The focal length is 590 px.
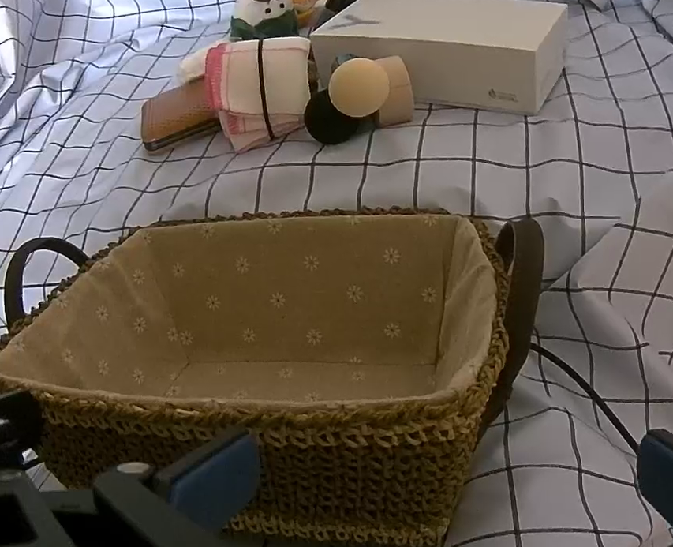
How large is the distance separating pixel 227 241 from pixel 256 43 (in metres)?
0.152

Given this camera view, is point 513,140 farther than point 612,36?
No

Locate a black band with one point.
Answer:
(262,91)

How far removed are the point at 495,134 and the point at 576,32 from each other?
19.5 cm

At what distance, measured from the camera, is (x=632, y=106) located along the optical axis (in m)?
0.362

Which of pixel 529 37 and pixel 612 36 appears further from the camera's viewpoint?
pixel 612 36

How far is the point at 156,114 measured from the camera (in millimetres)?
471

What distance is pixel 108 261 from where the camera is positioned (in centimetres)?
34.5

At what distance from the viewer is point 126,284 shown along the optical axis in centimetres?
35.2

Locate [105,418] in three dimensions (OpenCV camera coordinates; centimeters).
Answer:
(-8.9, 5.3, 20.6)

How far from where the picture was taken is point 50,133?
0.526 m

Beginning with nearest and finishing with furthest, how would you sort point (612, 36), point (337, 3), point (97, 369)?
point (97, 369) → point (612, 36) → point (337, 3)

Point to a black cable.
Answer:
(608, 413)

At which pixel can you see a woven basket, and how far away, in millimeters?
(360,450), 194 millimeters

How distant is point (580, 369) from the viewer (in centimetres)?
31.8

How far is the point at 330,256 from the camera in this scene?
0.356m

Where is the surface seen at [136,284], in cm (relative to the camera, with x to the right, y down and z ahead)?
(-12.8, 0.6, 36.1)

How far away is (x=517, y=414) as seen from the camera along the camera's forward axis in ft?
0.923

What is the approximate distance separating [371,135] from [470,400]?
245mm

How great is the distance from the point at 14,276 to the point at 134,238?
0.331 feet

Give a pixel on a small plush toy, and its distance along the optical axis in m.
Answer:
[270, 8], 0.490 m

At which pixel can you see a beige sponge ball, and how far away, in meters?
(360, 87), 0.357 meters

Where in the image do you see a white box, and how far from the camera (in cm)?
(447, 47), 37.7 cm
